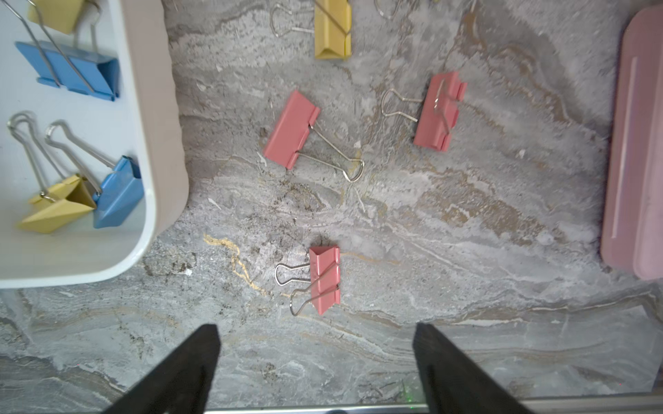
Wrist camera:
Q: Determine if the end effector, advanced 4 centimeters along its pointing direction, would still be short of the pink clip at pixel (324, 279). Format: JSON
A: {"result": true}
